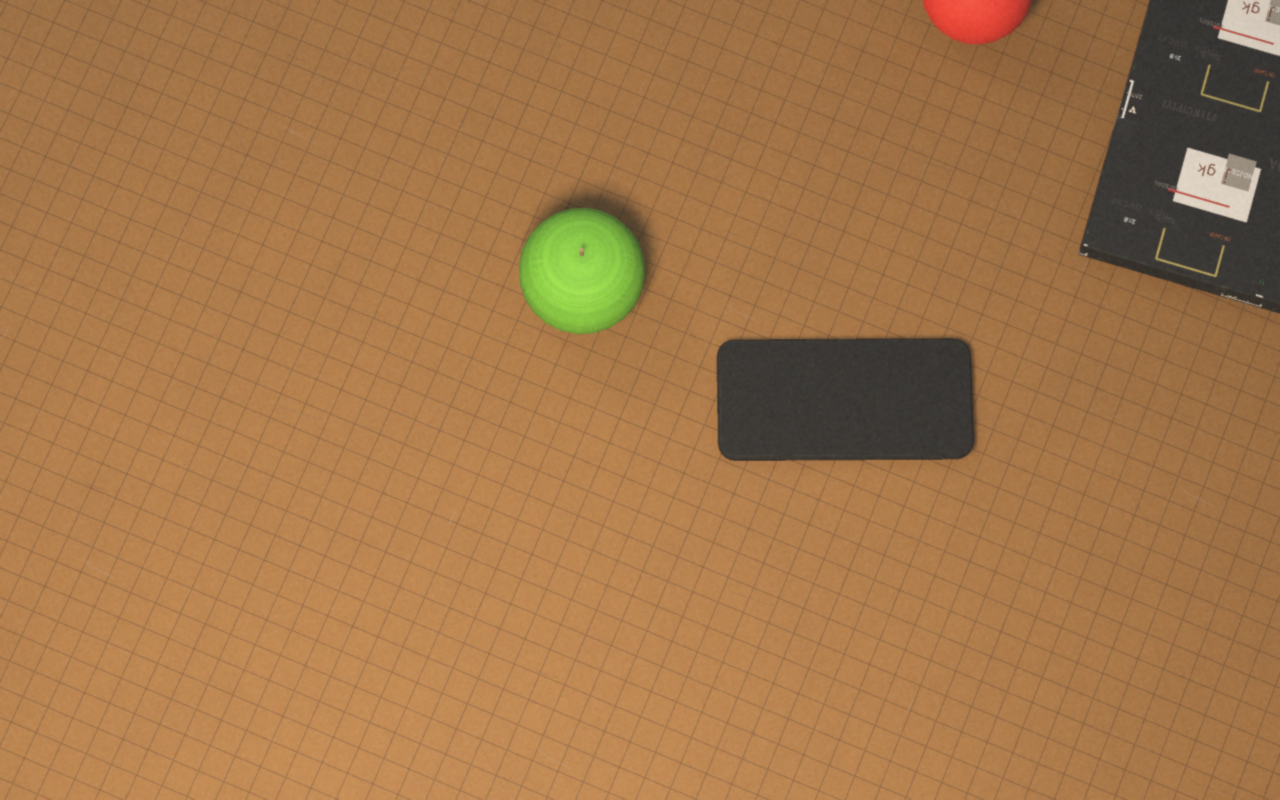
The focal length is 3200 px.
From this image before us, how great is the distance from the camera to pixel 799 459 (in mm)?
1986

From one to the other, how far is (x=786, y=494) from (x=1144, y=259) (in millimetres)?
269

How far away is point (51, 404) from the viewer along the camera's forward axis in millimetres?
1993

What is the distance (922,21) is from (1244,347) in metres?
0.293

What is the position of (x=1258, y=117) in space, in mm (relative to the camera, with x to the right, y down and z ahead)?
(392, -179, 2028)

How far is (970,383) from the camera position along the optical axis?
1.997 m

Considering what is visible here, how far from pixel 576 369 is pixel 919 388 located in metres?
0.214

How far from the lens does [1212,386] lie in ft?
6.582

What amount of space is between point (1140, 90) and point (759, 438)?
33.2 cm

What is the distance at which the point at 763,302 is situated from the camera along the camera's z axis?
6.611 feet

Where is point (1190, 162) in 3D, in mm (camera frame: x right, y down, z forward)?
(347, -150, 2020)

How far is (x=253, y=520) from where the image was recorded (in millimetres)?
1977

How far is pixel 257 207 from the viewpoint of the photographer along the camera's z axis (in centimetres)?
202.5

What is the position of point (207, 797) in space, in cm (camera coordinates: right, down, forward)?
(-26.2, 24.0, 193.6)

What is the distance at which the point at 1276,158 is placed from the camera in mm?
2022

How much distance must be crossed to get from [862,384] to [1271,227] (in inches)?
10.89

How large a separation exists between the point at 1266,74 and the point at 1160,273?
0.148 meters

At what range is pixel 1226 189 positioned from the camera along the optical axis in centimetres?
201.6
